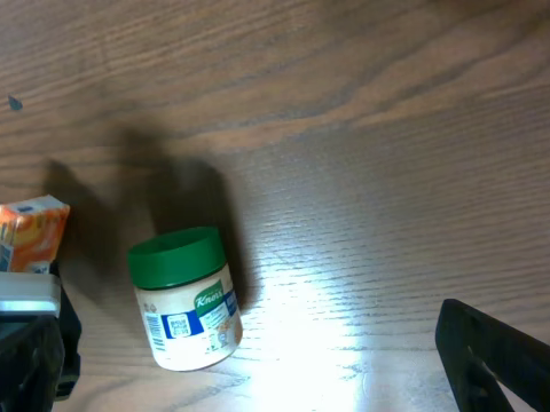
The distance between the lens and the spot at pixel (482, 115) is 9.2 in.
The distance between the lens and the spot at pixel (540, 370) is 2.6 in.
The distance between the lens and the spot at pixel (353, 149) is 9.9 in.
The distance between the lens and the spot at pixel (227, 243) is 11.1 in.
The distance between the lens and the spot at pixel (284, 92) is 9.9 in.
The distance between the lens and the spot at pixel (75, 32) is 10.7 in.
